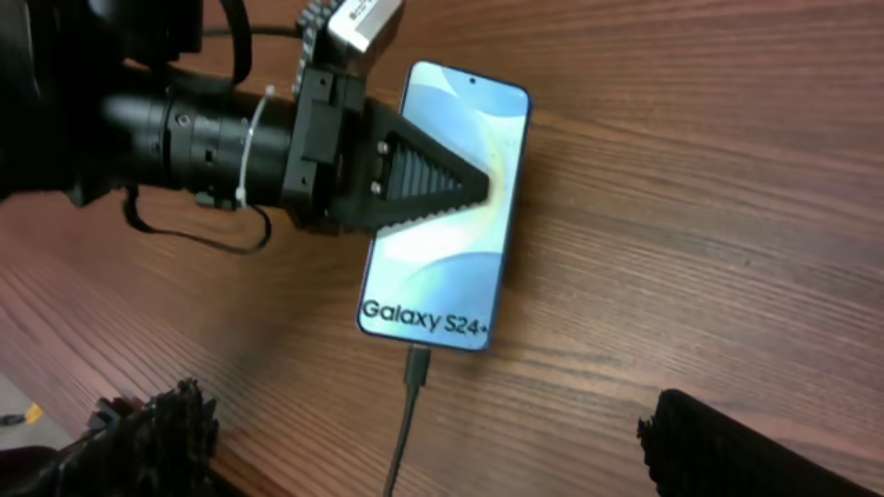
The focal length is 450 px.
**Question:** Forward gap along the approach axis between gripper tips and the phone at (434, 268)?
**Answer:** 5.8in

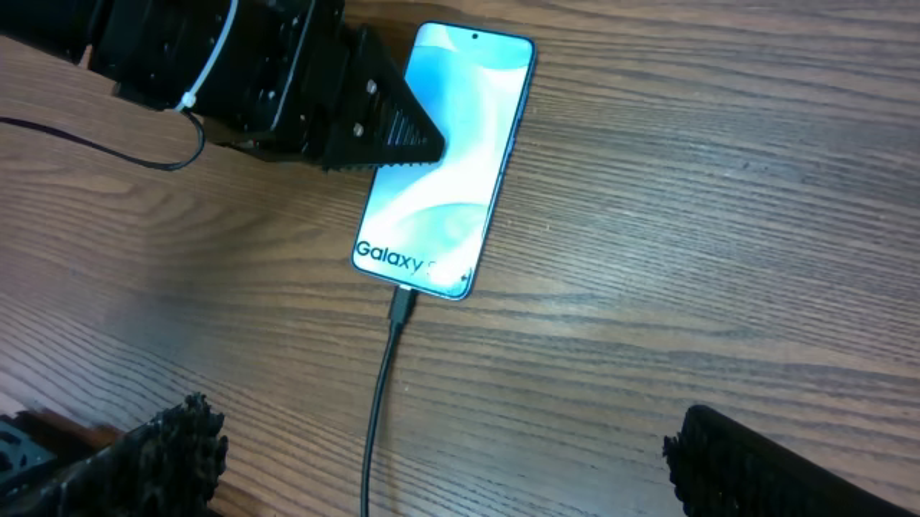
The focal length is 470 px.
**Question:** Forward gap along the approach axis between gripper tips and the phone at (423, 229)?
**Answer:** 7.4in

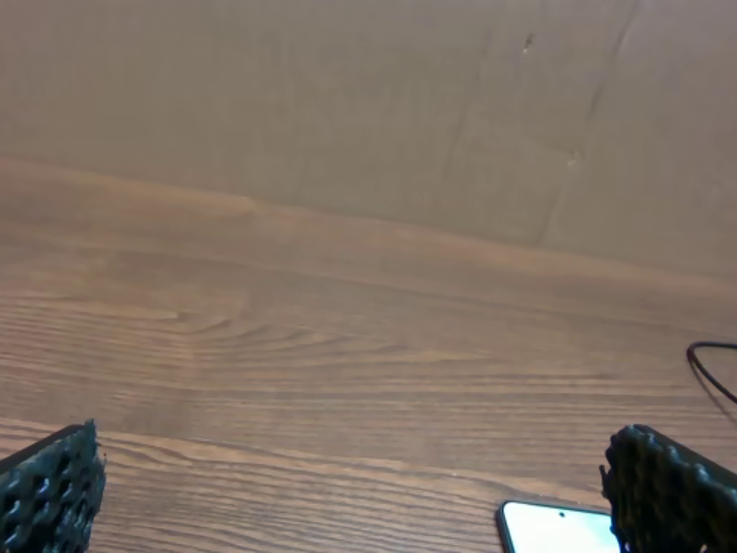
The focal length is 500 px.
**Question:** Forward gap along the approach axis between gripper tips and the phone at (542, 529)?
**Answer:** 4.5in

